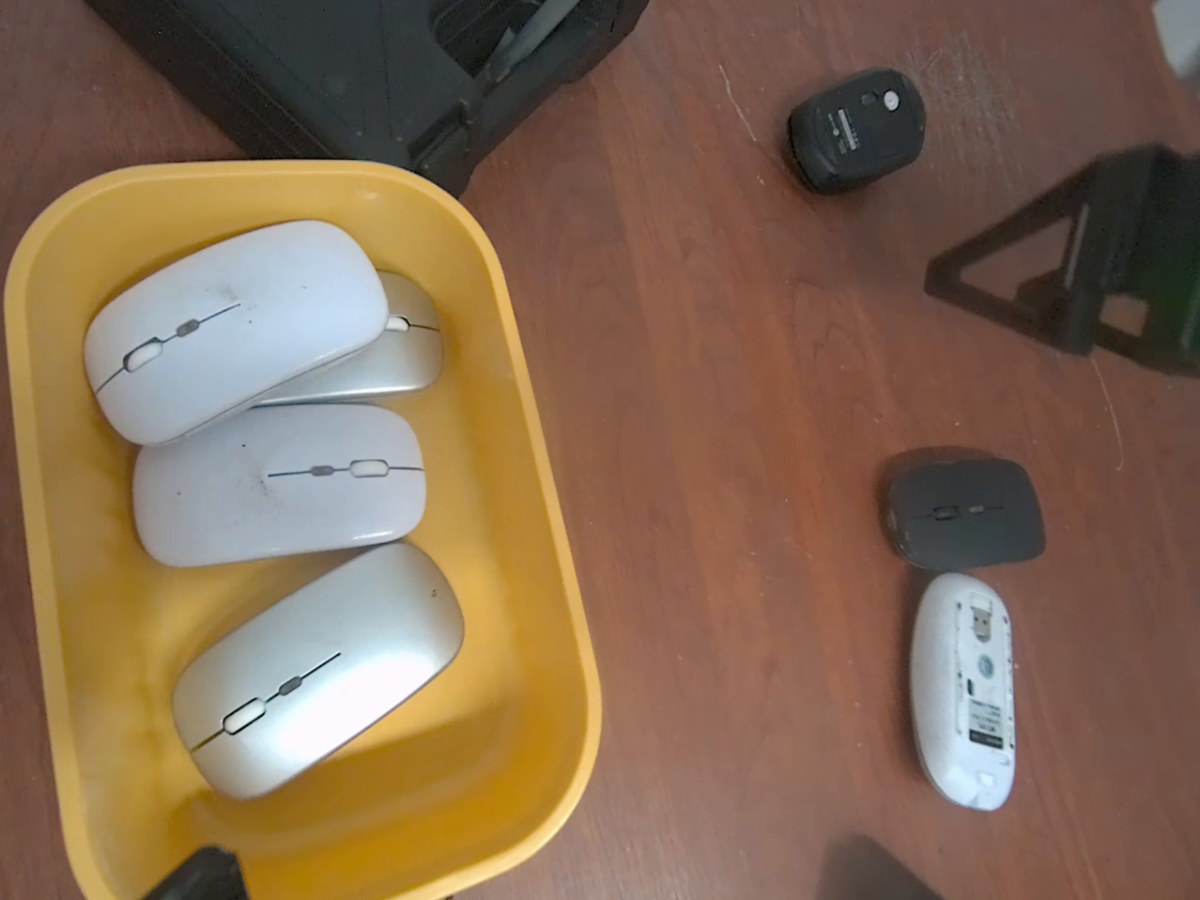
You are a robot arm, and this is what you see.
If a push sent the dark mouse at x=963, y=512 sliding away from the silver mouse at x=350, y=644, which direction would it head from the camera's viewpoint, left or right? right
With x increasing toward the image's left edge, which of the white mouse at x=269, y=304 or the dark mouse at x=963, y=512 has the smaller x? the dark mouse
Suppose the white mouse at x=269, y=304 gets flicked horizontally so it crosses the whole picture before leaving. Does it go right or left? right
